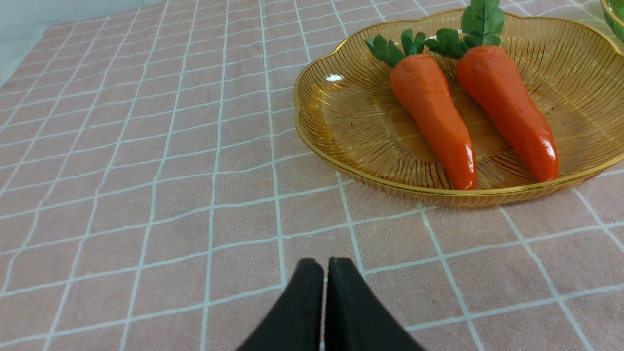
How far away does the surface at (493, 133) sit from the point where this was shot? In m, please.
0.324 meters

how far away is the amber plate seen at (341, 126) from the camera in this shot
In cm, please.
35.6 centimeters

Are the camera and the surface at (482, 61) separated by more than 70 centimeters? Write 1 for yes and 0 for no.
0

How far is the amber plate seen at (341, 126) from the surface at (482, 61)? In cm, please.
11.6 centimeters

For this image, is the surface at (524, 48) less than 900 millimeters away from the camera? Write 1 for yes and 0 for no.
1

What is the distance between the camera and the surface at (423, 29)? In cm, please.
39.7 centimeters

